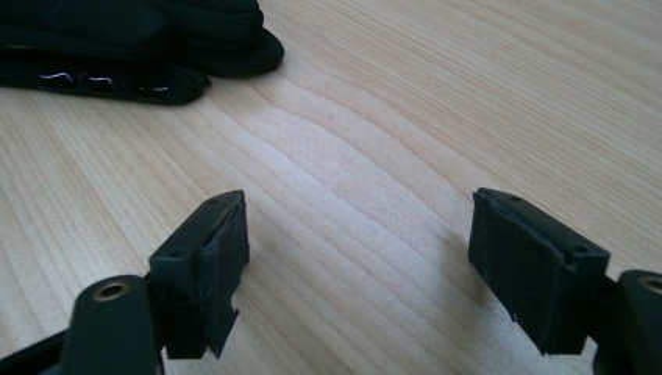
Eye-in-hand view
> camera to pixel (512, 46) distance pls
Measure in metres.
Around 0.157 m
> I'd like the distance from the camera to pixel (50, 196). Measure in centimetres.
Around 11.5 cm
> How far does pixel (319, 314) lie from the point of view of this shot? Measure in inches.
Around 3.9 in
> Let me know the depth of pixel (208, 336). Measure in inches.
Around 2.6 in
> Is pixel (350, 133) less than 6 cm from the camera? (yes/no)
No
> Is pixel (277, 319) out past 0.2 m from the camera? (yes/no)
No
